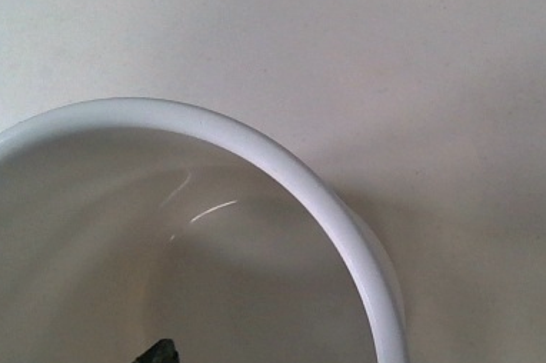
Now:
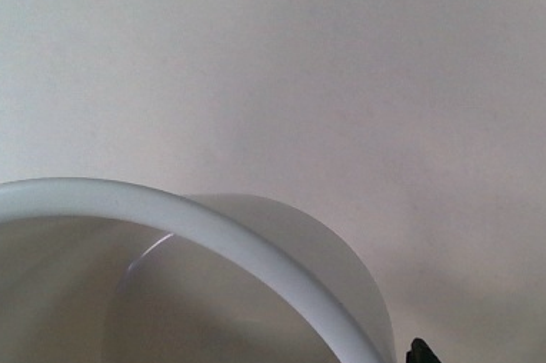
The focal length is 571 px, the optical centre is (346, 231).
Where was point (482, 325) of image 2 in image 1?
out of view
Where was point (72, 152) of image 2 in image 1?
hidden
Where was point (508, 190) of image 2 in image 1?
out of view
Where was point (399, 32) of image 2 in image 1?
out of view
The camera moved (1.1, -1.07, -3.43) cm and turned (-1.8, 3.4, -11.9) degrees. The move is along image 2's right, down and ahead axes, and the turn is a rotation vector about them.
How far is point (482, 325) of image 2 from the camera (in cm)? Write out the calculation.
Match in image 1: out of view, so can't triangulate
Estimated depth ≈ 20.0 cm
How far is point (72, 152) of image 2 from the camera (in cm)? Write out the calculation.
Match in image 1: hidden, so can't triangulate
Estimated depth ≈ 21.3 cm
